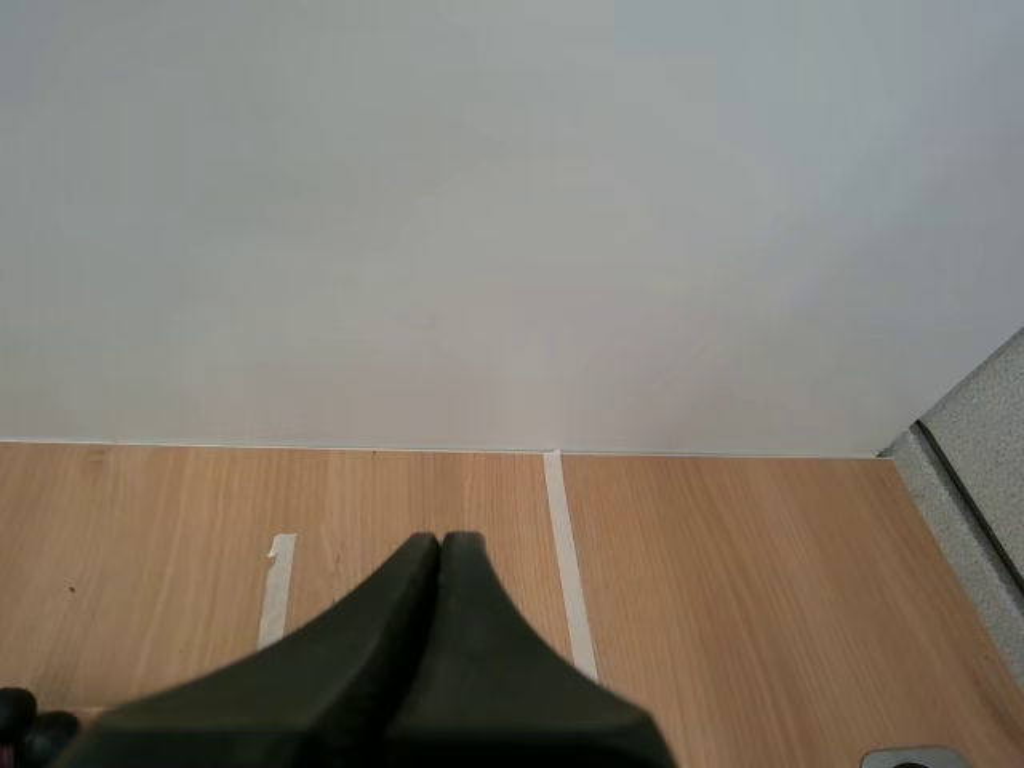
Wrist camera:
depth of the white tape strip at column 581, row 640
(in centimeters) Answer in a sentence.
It's about 34.4 cm away.
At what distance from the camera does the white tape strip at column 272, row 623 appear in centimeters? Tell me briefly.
32.1 cm.
